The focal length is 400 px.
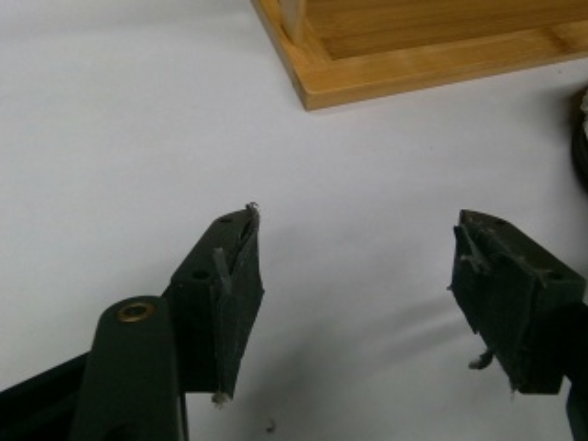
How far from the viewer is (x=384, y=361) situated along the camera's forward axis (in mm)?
128

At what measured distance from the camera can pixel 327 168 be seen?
0.167 metres

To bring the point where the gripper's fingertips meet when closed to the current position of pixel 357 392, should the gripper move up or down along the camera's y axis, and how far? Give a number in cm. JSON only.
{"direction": "down", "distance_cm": 4.7}

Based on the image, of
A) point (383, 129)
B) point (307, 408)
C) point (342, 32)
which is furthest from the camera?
point (342, 32)

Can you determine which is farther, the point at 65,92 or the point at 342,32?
the point at 342,32

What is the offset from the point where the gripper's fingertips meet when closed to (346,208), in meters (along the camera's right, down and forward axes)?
(0.002, -0.011, 0.046)

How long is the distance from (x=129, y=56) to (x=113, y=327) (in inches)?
6.66

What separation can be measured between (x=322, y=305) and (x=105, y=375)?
87 millimetres

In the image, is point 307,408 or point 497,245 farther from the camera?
point 307,408

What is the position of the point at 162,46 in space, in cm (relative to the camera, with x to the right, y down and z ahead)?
(-6.5, -8.6, 20.1)

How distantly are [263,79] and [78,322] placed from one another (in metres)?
0.130

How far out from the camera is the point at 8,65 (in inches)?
7.37

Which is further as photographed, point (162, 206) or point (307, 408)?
point (162, 206)

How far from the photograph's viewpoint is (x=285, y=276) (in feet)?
0.463

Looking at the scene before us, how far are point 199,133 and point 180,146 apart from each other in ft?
0.033

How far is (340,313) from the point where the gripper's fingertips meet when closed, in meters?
0.035

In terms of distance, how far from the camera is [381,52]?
0.641 ft

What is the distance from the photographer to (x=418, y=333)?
132 millimetres

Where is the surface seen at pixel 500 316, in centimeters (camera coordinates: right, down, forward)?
(4.3, 2.0, 7.9)

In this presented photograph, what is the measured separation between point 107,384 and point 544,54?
0.824ft

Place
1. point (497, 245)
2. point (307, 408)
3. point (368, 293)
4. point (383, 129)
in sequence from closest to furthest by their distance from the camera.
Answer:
1. point (497, 245)
2. point (307, 408)
3. point (368, 293)
4. point (383, 129)

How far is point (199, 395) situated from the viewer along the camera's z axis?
0.120 meters

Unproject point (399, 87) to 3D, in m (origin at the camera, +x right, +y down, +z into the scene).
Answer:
(0.052, -0.065, 0.190)

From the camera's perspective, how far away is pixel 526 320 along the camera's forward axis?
7.0 cm

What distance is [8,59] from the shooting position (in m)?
0.189

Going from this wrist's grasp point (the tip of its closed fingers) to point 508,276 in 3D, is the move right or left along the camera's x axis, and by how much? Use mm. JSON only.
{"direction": "right", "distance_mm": 24}

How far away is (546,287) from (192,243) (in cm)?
11.3
